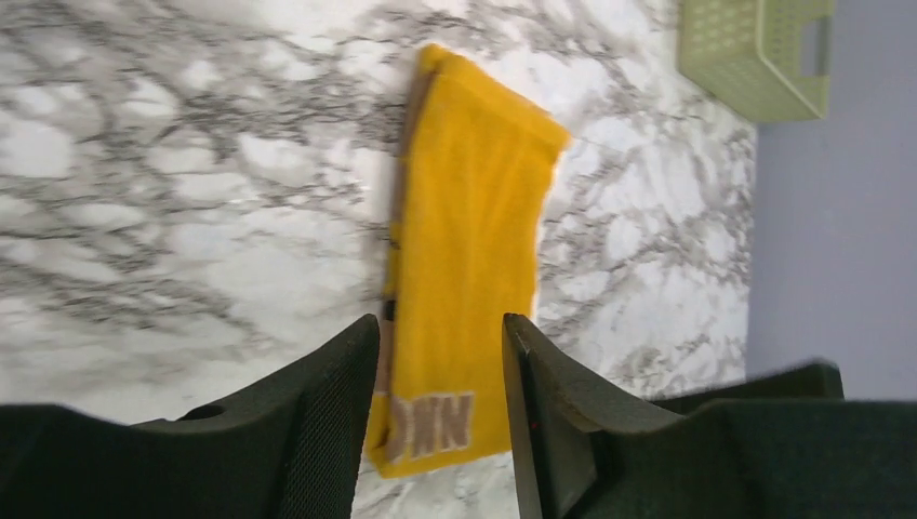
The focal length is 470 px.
How far is the yellow cloth at pixel column 486, row 143 displaced sideways from the gripper fingers? Right 23 mm.
Teleop check — nudging the hand 80 mm forward, would it still be short of the yellow cloth at pixel column 486, row 143? Yes.
